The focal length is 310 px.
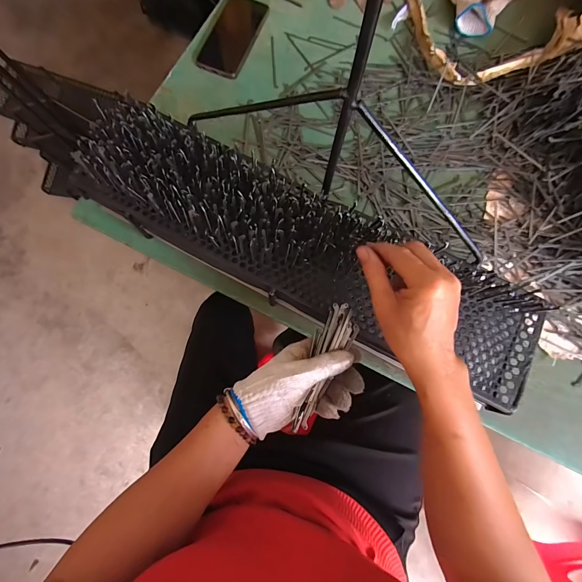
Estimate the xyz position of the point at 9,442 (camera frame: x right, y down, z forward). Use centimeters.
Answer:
(-90.1, 48.4, 100.8)

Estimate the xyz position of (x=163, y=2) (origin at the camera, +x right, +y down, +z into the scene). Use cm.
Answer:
(-46.3, -105.1, 113.8)

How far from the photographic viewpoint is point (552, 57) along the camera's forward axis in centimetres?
53.2

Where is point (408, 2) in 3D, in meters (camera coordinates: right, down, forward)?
(0.218, -0.537, 0.582)

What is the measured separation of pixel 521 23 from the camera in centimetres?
57.5

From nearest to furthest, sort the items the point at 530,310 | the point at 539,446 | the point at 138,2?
the point at 530,310 < the point at 539,446 < the point at 138,2

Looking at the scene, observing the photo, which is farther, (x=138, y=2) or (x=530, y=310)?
(x=138, y=2)

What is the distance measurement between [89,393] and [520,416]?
1142 mm

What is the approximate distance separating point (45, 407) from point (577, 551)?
165.7 cm

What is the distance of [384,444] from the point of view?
468 millimetres

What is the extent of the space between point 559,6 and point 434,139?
35.7 centimetres

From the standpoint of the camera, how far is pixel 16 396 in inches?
40.92

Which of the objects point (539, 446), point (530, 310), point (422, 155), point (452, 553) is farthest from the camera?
point (422, 155)

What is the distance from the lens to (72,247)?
43.08 inches

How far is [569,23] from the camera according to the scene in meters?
0.52

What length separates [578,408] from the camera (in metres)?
0.44

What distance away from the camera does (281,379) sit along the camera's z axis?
1.040 ft

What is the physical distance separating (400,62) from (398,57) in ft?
0.04

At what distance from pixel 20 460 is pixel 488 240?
1.42m

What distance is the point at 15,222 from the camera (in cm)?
113.3

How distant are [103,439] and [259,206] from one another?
1.03m

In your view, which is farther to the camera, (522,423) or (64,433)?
(64,433)

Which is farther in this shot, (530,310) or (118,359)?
(118,359)
